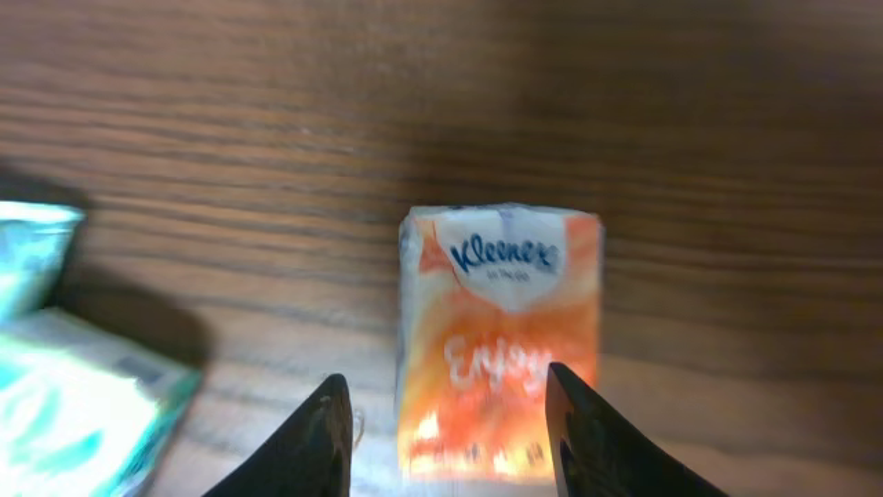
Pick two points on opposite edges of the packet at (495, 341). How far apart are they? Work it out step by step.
Real span ~ 5.2 cm
Endpoints: (401, 339), (597, 345)
Apparent span = sqrt((597 - 401)**2 + (345 - 339)**2) = 196 px
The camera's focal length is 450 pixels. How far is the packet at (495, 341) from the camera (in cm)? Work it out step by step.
Distance from the camera = focal length * real span / apparent span = 450 * 5.2 / 196 = 11.9 cm
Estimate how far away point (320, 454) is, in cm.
7.3
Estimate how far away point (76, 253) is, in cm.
13.8
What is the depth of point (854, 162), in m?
0.148
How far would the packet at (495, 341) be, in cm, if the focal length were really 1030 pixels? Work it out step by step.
Distance from the camera = focal length * real span / apparent span = 1030 * 5.2 / 196 = 27.3 cm
